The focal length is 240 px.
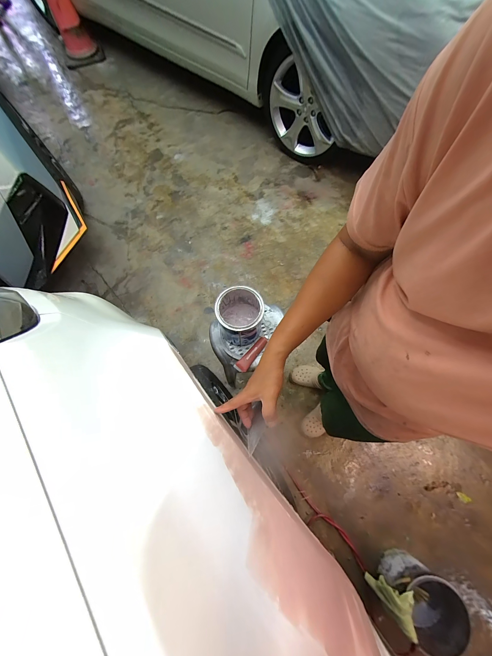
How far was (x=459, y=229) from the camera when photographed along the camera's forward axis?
7.98 inches

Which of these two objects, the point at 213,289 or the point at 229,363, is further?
the point at 213,289

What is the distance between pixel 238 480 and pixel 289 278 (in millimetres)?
1352

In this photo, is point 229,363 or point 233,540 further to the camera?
point 229,363

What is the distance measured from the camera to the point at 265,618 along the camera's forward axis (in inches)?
11.16

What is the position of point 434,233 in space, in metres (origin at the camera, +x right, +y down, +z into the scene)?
(0.179, -0.090, 0.224)

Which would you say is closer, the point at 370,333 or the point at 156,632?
the point at 156,632

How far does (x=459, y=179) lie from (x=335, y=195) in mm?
1887

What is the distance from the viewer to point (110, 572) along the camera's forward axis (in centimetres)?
26.8

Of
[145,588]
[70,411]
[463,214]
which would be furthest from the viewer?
[70,411]

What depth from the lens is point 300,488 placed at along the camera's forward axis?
3.860 feet

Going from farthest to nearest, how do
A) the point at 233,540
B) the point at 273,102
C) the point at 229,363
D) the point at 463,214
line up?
the point at 273,102, the point at 229,363, the point at 233,540, the point at 463,214

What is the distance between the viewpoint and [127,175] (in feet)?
6.620

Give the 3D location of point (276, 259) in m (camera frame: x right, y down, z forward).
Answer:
(0.209, -0.467, 1.613)

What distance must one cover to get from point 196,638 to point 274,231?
179.5 cm

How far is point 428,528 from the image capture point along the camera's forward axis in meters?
1.102

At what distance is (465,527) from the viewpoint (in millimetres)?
1104

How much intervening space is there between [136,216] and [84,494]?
191.6 cm

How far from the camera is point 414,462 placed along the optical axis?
3.931 feet

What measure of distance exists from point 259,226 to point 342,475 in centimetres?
160.9

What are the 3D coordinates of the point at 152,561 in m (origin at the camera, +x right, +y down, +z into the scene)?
(-0.112, 0.282, 0.283)

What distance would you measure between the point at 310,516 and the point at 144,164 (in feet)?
8.825

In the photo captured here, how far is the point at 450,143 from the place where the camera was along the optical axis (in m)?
0.187
